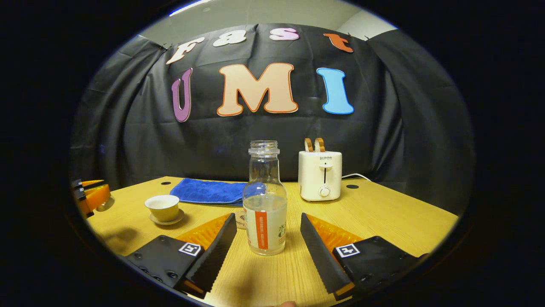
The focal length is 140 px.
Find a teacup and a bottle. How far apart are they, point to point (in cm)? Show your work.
Teacup: at (162, 201), depth ≈ 22.0 cm
Bottle: at (264, 192), depth ≈ 15.7 cm
Difference across the image ≈ 25.9 cm
Depth difference = 22.0 - 15.7 = 6.3 cm
Distance = sqrt(difference across the image^2 + depth difference^2) = sqrt(25.9^2 + 6.3^2) = 26.7 cm
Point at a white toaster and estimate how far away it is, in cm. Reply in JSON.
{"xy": [320, 164], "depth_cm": 37.3}
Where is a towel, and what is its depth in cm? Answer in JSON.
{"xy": [196, 191], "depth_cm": 40.3}
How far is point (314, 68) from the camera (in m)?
0.549
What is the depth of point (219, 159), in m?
0.641
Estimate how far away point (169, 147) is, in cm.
64.5
